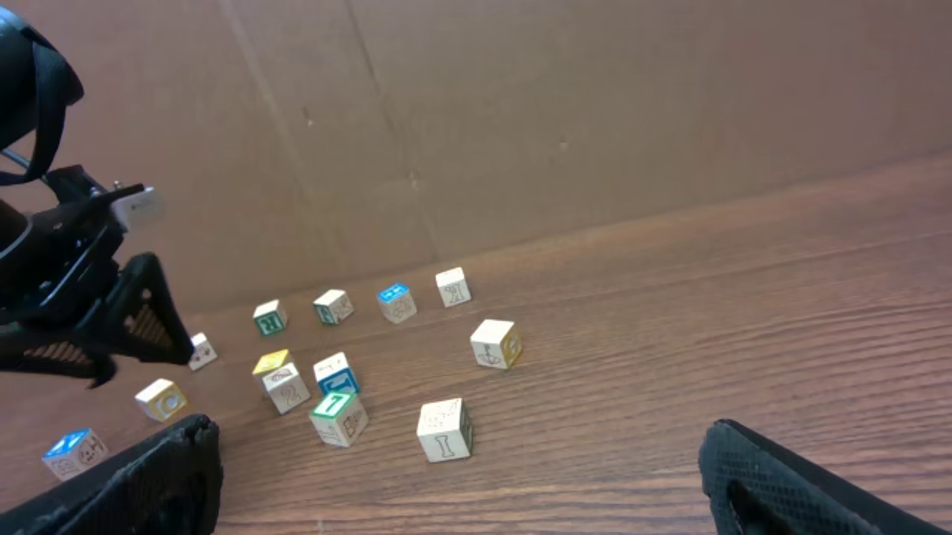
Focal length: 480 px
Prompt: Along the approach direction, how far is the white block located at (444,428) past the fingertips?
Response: 0.18 m

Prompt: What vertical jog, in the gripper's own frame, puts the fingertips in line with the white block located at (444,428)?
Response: down by 0.16 m

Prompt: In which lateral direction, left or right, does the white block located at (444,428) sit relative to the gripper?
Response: left

